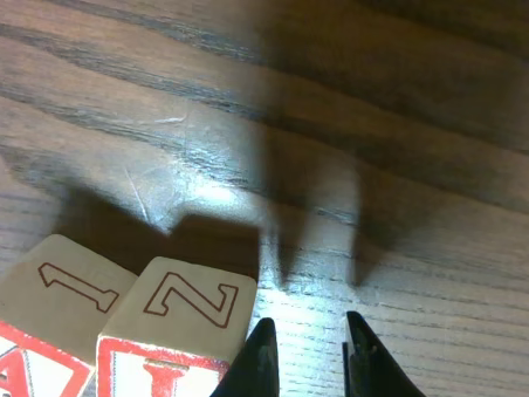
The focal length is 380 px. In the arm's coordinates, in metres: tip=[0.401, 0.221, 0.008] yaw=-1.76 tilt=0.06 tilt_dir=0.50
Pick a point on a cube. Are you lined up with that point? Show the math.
Cube: pixel (23, 340)
Spot straight below the gripper: (302, 310)
Error right in the image ≈ -0.061 m
Error up in the image ≈ 0.010 m (as if seen from straight overhead; perspective puts the point's pixel below the landing spot)
Image right, in the arm's axes = (cos(yaw), sin(yaw)) = (cos(-1.76), sin(-1.76)) = (-0.188, -0.982)
Image up, in the arm's axes = (-sin(yaw), cos(yaw)) = (0.982, -0.188)
Move = error right × image right + error up × image up = -0.061 × (-0.188, -0.982) + 0.010 × (0.982, -0.188) = (0.021, 0.058) m
Goal = tip + move = (0.401, 0.221) + (0.021, 0.058) = (0.422, 0.279) m
Length of the move = √(0.021² + 0.058²) = 0.062 m
Lined up (within 0.02 m)? 0.062 ≥ 0.02, so no
